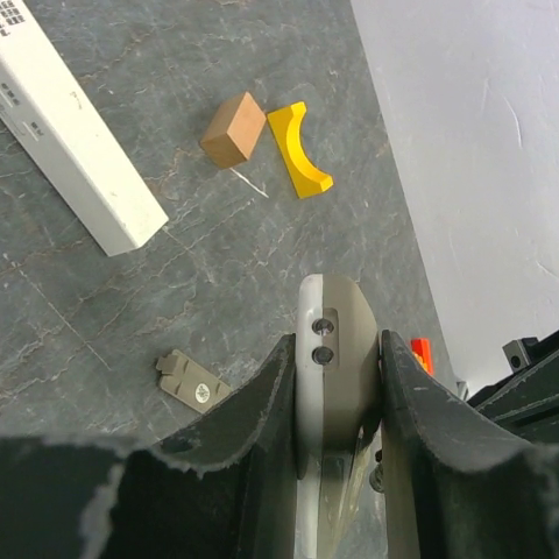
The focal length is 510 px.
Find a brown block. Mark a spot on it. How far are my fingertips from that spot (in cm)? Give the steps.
Where the fingertips would meet: pixel (341, 344), depth ≈ 14.9 cm
Brown block: pixel (232, 134), depth ≈ 32.6 cm
Forward = object depth − fingertip depth = 32.6 − 14.9 = 17.7 cm
Right of the fingertips ≈ -7.3 cm
Down from the fingertips ≈ -11.4 cm
Total distance = √(forward² + right² + down²) = √(17.7² + (-7.3)² + (-11.4)²) = 22.3 cm
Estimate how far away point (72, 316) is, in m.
0.231
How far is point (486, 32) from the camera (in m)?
0.647
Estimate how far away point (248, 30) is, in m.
0.414
